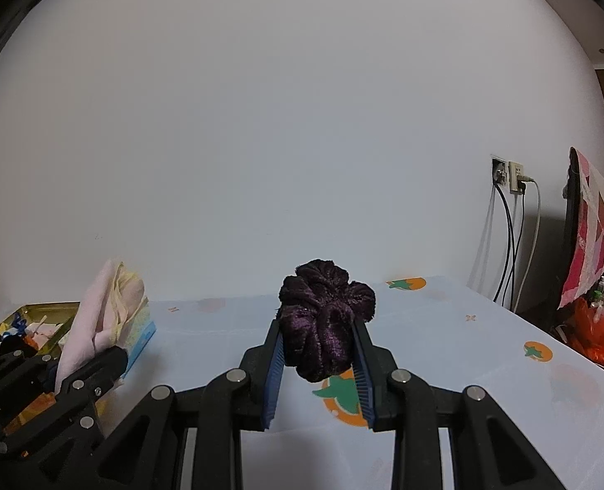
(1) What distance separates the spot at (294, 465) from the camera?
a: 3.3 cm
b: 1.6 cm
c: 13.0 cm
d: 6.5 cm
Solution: c
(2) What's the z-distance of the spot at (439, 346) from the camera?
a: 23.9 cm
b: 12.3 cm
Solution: a
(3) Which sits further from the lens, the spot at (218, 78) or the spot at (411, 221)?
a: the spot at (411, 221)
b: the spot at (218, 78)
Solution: a
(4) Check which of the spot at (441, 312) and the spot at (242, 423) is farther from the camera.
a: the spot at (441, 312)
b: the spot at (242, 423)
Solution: a
